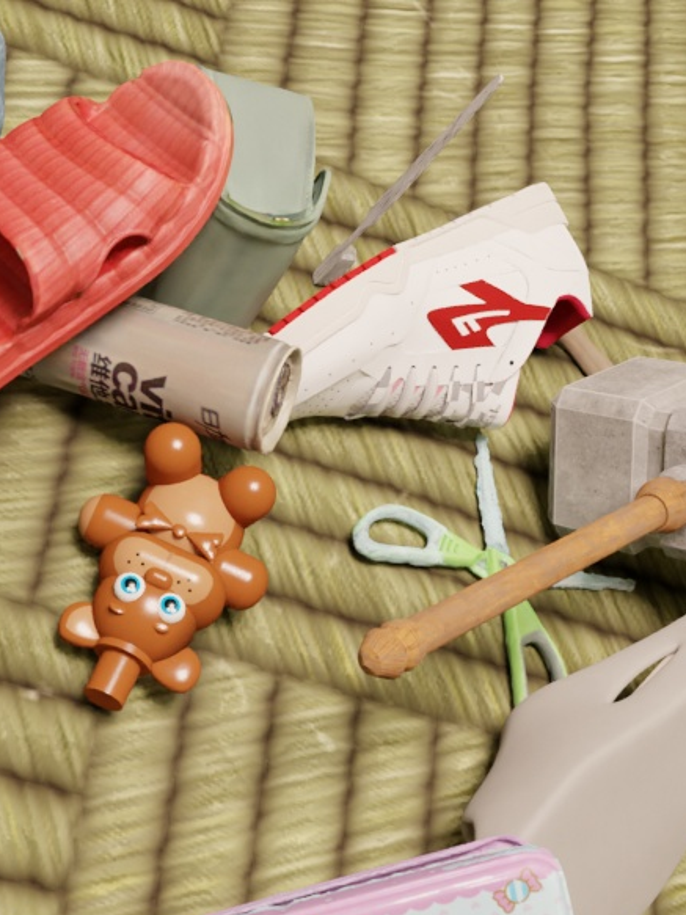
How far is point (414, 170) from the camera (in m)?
0.725
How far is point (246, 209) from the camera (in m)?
0.690
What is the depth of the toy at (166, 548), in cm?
65.9
